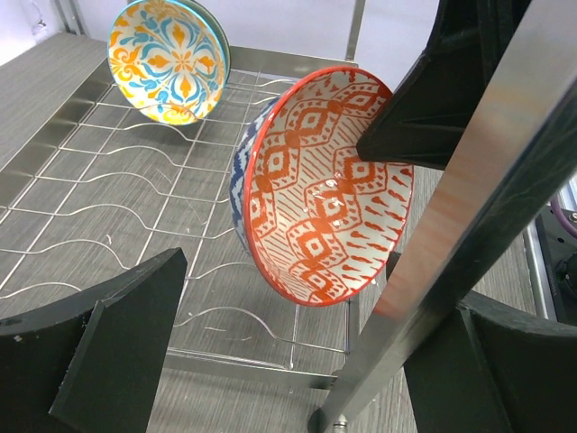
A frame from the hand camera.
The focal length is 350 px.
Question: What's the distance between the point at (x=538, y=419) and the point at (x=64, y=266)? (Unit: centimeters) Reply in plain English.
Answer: The estimated distance from the point at (x=64, y=266) to the point at (x=538, y=419) is 34.3 cm.

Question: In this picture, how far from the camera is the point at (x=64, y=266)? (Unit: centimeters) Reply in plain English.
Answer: Measured from the camera, the point at (x=64, y=266) is 30.7 cm away.

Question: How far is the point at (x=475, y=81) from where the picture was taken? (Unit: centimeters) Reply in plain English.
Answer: Seen from the camera, the point at (x=475, y=81) lies at a depth of 14.7 cm.

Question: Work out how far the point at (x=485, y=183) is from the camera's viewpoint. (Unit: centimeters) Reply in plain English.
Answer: The camera is separated from the point at (x=485, y=183) by 7.0 cm.

